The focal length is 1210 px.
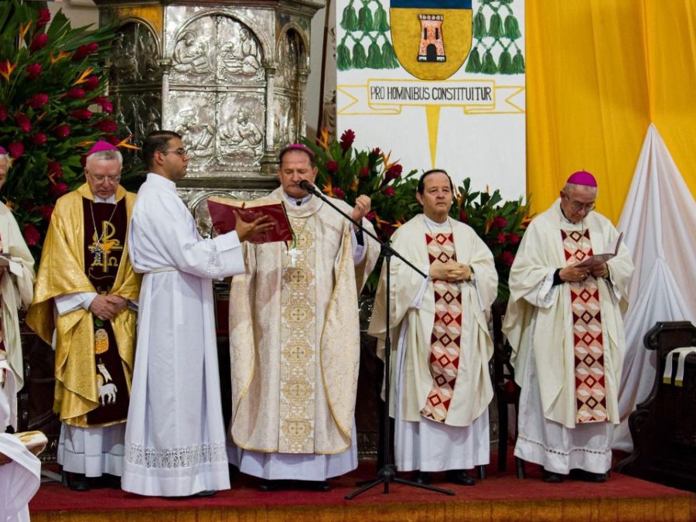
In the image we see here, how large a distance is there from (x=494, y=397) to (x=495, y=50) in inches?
109

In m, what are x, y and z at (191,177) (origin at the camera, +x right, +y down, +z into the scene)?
(-1.12, -0.60, 8.63)

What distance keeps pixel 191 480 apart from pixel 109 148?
197cm

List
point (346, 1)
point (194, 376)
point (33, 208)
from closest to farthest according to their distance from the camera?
point (194, 376) → point (33, 208) → point (346, 1)

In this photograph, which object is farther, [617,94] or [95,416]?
[617,94]

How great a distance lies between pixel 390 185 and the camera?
333 inches

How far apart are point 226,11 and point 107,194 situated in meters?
2.28

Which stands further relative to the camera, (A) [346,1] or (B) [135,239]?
(A) [346,1]

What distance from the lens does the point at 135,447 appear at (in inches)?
256

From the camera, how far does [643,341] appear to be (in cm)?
883

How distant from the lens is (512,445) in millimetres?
8734

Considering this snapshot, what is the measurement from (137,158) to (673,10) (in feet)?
14.5

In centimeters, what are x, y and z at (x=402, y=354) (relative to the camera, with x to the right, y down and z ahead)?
(33, 56, 728)

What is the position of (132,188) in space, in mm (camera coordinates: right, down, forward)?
(-1523, -514, 8566)

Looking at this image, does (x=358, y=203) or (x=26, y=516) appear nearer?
(x=26, y=516)

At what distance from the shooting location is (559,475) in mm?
7296

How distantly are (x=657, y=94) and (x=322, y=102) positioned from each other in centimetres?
274

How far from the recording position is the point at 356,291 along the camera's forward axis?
6969mm

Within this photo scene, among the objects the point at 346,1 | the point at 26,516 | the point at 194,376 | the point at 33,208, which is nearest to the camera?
the point at 26,516

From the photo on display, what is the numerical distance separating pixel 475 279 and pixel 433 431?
95cm

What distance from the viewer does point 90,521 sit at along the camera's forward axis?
626 cm

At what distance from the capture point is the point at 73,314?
6.87m

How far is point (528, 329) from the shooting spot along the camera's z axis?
24.7 feet
